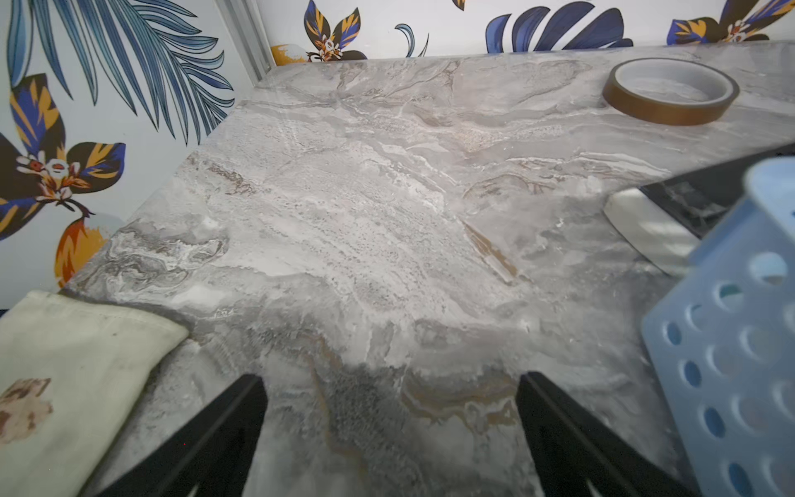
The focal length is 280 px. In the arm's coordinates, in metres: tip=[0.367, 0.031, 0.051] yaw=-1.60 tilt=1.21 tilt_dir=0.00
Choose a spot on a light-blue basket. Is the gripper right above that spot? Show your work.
Light-blue basket: pixel (719, 330)
Going straight down, the gripper lands at: (400, 421)
Error right in the image ≈ 0.111 m
Error up in the image ≈ 0.013 m
Image right, in the arm's axes = (cos(yaw), sin(yaw)) = (cos(-1.60), sin(-1.60)) = (-0.029, -1.000)
Image up, in the arm's axes = (-sin(yaw), cos(yaw)) = (1.000, -0.029)
Move = error right · image right + error up · image up = 0.111 · (-0.029, -1.000) + 0.013 · (1.000, -0.029) = (0.010, -0.111) m
Goal = tip + move = (0.367, 0.031) + (0.010, -0.111) = (0.377, -0.080) m
Distance to move = √(0.010² + (-0.111)²) = 0.111 m
Lined up (within 0.02 m)? 0.111 ≥ 0.02, so no
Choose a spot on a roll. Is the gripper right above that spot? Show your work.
Roll: pixel (675, 73)
Going straight down, the gripper lands at: (400, 421)
Error right in the image ≈ 0.279 m
Error up in the image ≈ 0.268 m
Image right, in the arm's axes = (cos(yaw), sin(yaw)) = (cos(-1.60), sin(-1.60)) = (-0.029, -1.000)
Image up, in the arm's axes = (-sin(yaw), cos(yaw)) = (1.000, -0.029)
Move = error right · image right + error up · image up = 0.279 · (-0.029, -1.000) + 0.268 · (1.000, -0.029) = (0.260, -0.287) m
Goal = tip + move = (0.367, 0.031) + (0.260, -0.287) = (0.627, -0.256) m
Distance to move = √(0.260² + (-0.287)²) = 0.387 m
Lined up (within 0.02 m)? 0.387 ≥ 0.02, so no
